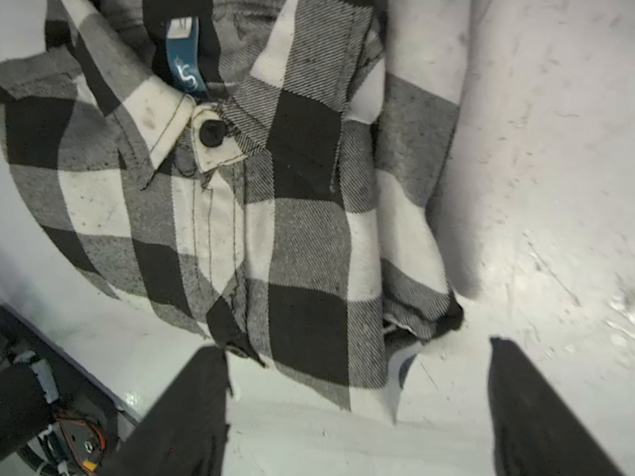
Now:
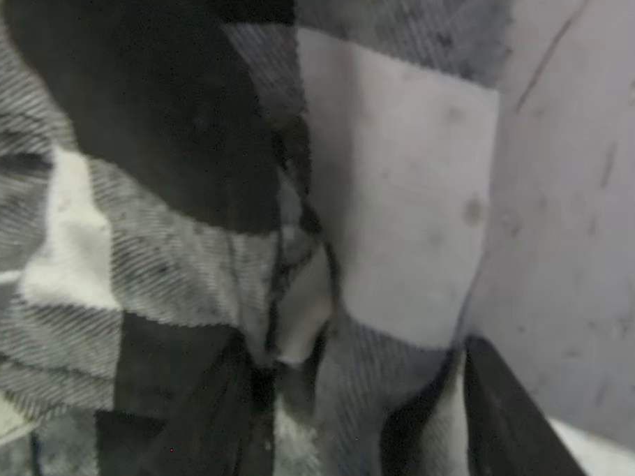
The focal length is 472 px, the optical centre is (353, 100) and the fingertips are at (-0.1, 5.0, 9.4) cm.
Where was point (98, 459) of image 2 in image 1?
[273, 175]
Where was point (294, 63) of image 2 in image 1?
out of view
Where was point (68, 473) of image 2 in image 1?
[260, 180]
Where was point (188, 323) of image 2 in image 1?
[310, 96]
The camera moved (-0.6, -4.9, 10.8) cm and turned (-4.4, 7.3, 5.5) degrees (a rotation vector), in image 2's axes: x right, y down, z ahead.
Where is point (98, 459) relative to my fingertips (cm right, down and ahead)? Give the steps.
In image 1: (273, 175)
Lens distortion: small
Without the rotation = (273, 175) rotated by (4.4, -7.3, -5.5) degrees = (217, 150)
Shift in y = 150 − 459 = -309 px
Pixels from centre = 150 − 100 = 50 px
Depth = (focal length × move down − pixels from centre × move ahead) / shift = (472 × (-4.9) − 50 × 10.8) / (-309) = (-2312.8 − 540) / (-309) = -2852.8 / (-309) = 9.2 cm
Right of the camera ≈ -5.0 cm
Down from the camera ≈ 6.6 cm
Offset = (right, down, depth) − fingertips = (-5.0, 6.6, 9.2) − (-0.1, 5.0, 9.4) = (-4.9, 1.6, -0.2) cm
Between the fingers? maybe
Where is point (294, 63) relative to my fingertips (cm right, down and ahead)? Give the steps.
In image 1: out of view, so can't triangulate
Depth by eye ≈ 7.8 cm
Right of the camera = (x − centre x) × depth / focal length = (294 − 353) × 7.8 / 472 = -1.0 cm
Down from the camera = (y − centre y) × depth / focal length = (63 − 100) × 7.8 / 472 = -0.6 cm
Offset = (right, down, depth) − fingertips = (-1.0, -0.6, 7.8) − (-0.1, 5.0, 9.4) = (-0.9, -5.6, -1.6) cm
Between the fingers? no
